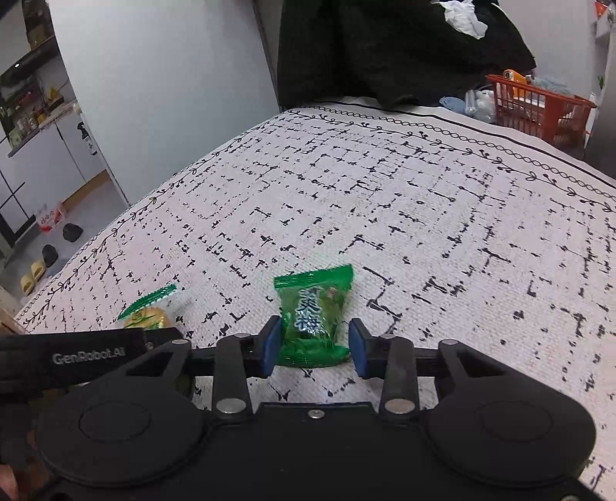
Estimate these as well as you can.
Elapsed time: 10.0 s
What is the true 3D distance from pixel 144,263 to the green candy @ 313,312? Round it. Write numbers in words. twenty-one centimetres
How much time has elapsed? 10.0 s
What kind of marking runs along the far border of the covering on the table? A dark chain-like or vine-like line
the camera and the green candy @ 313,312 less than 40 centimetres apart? yes
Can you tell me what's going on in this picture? A black robotic gripper is positioned around a small green packet standing on a white surface with a dark printed pattern, in a room with cabinets and a basket in the background.
